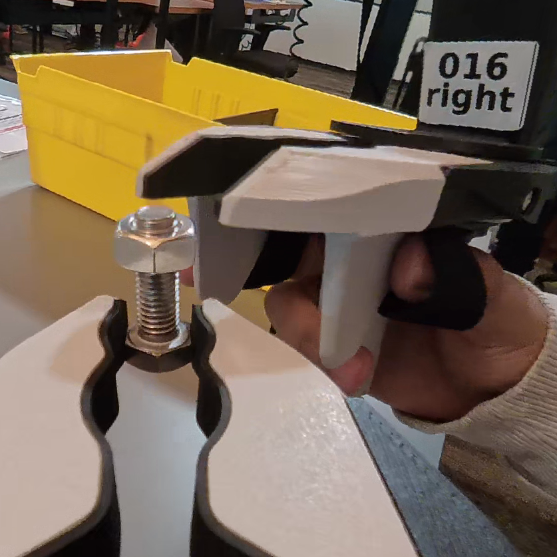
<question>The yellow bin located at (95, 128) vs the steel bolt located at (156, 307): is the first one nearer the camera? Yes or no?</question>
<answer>no</answer>
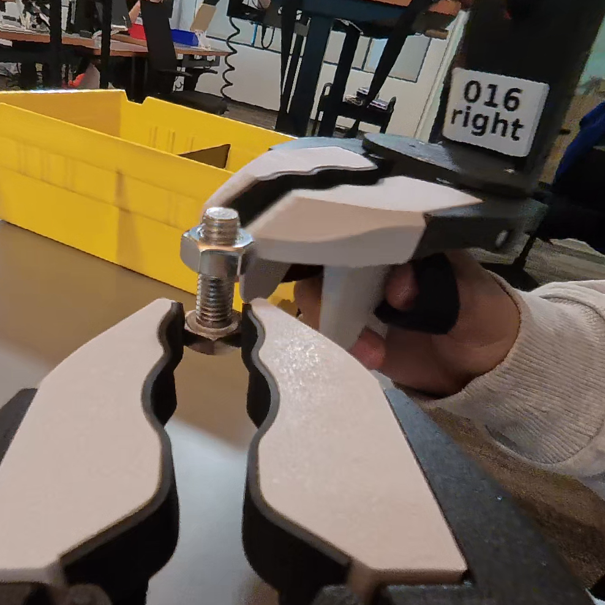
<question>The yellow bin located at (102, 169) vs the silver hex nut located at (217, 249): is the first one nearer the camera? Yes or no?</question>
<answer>no</answer>
